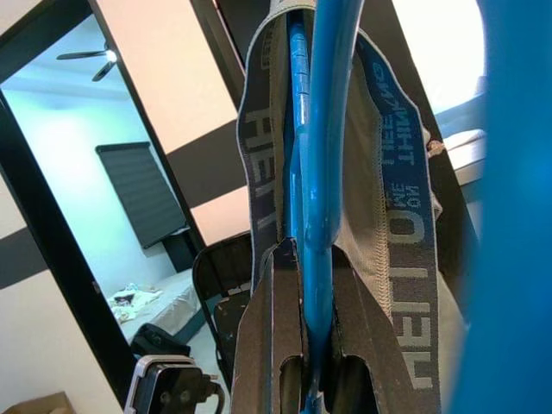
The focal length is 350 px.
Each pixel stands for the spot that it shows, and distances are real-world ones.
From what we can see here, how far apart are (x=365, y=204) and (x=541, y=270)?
0.062 meters

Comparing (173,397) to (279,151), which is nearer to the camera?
(279,151)

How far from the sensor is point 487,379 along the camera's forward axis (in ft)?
0.335

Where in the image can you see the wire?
(327, 130)

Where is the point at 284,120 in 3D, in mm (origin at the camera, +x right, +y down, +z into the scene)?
(4, -33, 145)

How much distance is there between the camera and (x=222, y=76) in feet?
3.363

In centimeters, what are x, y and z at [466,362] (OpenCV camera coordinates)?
(6.5, 5.5, 11.7)

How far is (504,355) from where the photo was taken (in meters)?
0.098

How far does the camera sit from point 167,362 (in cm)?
26.4

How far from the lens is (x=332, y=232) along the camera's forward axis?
7.0cm

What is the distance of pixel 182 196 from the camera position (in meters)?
1.145

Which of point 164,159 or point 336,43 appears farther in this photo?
point 164,159

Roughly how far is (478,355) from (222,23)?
3.623 ft

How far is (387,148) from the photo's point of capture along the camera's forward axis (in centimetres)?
14.3

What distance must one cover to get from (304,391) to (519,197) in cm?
12.0

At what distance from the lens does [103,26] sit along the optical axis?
43.20 inches

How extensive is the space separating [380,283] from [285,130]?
0.239ft

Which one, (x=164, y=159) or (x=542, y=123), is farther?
(x=164, y=159)
